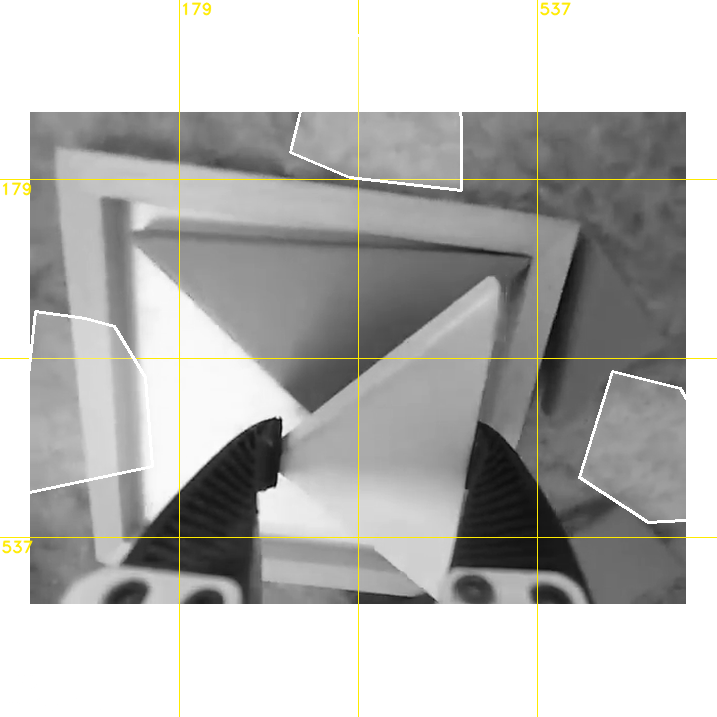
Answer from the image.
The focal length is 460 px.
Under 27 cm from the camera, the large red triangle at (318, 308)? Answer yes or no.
Yes

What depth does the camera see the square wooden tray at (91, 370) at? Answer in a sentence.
The camera is separated from the square wooden tray at (91, 370) by 12.8 cm.

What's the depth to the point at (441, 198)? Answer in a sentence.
The point at (441, 198) sits 11.6 cm from the camera.

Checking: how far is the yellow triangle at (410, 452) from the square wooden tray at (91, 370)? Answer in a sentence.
The real-world distance between the yellow triangle at (410, 452) and the square wooden tray at (91, 370) is approximately 8.8 cm.

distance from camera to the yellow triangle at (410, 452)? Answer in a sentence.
In camera coordinates, the yellow triangle at (410, 452) has a depth of 11.1 cm.

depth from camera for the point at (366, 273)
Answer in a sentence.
In this image, the depth of the point at (366, 273) is roughly 11.4 cm.

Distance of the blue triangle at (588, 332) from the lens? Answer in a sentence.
From where the picture was taken, the blue triangle at (588, 332) is about 11.8 cm away.

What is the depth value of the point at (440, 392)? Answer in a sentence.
In camera coordinates, the point at (440, 392) has a depth of 10.4 cm.

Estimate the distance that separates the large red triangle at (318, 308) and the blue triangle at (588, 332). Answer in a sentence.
Between the large red triangle at (318, 308) and the blue triangle at (588, 332), the distance is 6.8 cm.

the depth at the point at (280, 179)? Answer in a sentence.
The estimated depth of the point at (280, 179) from the camera is 10.9 cm.

